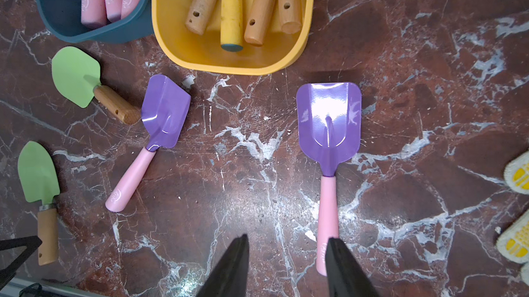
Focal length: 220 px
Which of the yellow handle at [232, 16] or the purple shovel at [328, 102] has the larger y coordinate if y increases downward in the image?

the purple shovel

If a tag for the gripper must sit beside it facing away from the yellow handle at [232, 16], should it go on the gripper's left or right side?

right

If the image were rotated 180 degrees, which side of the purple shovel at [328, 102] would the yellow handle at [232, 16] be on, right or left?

right

